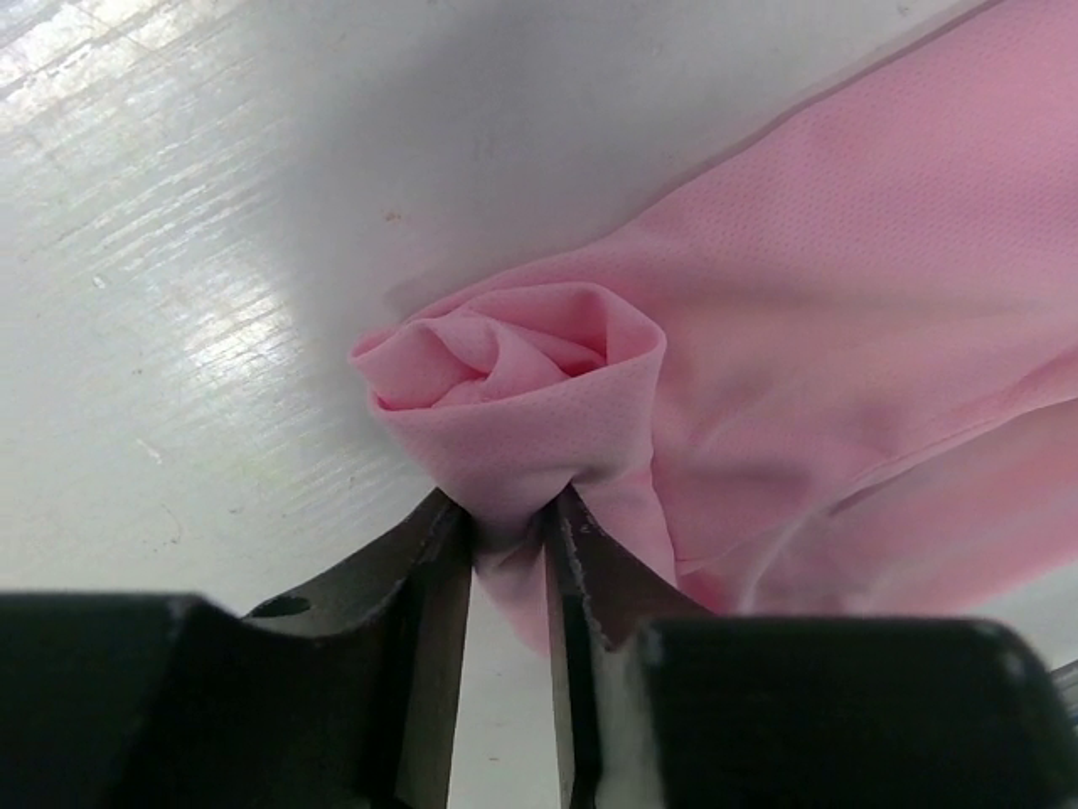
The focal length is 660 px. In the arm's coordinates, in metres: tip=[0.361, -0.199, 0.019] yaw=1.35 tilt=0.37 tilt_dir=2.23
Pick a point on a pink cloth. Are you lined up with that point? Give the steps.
Pink cloth: at (799, 383)
Where the gripper would land: (510, 487)
Error right in the picture ≈ 0.074 m
Error up in the picture ≈ 0.013 m
Picture right, in the arm's axes = (cos(yaw), sin(yaw)) = (cos(1.35), sin(1.35)) = (0.219, 0.976)
Picture up, in the arm's axes = (-sin(yaw), cos(yaw)) = (-0.976, 0.219)
Move = error right × picture right + error up × picture up = 0.074 × (0.219, 0.976) + 0.013 × (-0.976, 0.219) = (0.004, 0.075) m
Goal = tip + move = (0.361, -0.199) + (0.004, 0.075) = (0.365, -0.124) m
Distance to move = √(0.004² + 0.075²) = 0.075 m
Lined up (within 0.02 m)? 0.075 ≥ 0.02, so no
